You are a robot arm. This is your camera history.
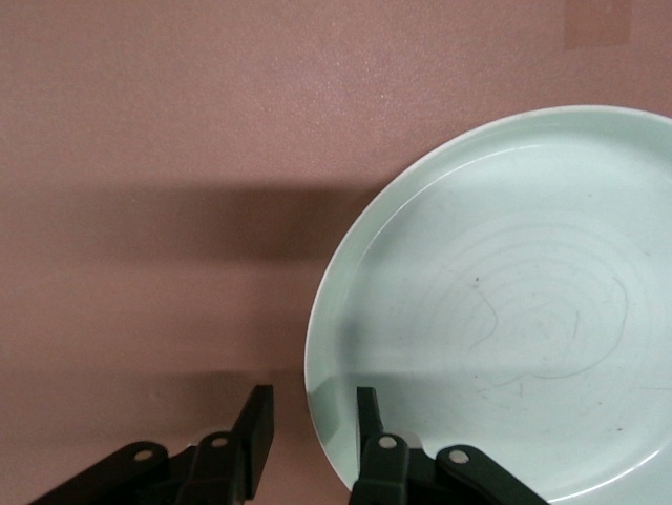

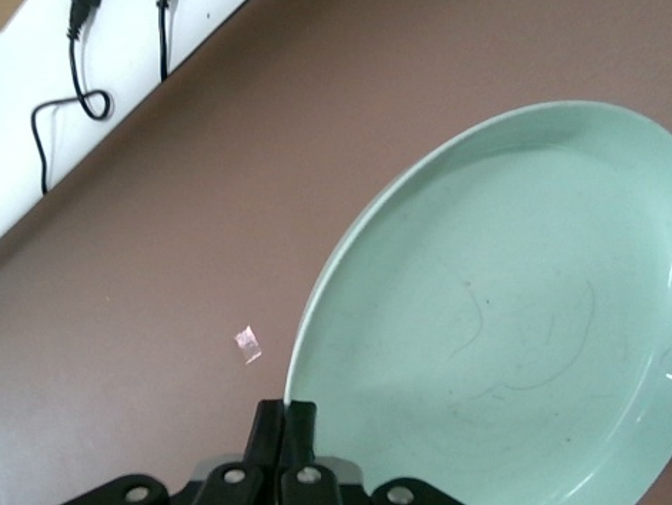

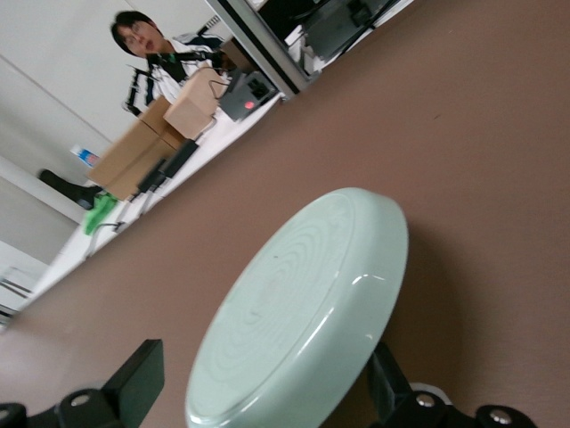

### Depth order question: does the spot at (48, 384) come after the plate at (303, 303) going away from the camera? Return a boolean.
true

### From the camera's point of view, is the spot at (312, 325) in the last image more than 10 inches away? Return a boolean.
false

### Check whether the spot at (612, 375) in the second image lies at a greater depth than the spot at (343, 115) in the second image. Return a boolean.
false

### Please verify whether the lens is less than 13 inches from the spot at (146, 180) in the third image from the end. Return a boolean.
true

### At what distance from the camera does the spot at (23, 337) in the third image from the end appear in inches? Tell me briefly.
Approximately 6.3 inches.

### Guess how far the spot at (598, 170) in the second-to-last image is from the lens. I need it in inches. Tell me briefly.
The spot at (598, 170) in the second-to-last image sits about 7.2 inches away.

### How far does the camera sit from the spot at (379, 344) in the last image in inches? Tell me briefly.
I'd say 5.7 inches.

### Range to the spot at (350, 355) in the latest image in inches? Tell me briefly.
It's about 5.7 inches away.

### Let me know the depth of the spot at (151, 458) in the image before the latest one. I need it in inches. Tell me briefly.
Its depth is about 24.0 inches.

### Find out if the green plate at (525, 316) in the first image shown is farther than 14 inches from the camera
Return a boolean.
false

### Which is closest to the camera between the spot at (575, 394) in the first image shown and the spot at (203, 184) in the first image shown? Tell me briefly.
The spot at (203, 184) in the first image shown, by the look of it.

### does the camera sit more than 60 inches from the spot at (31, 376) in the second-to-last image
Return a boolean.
false

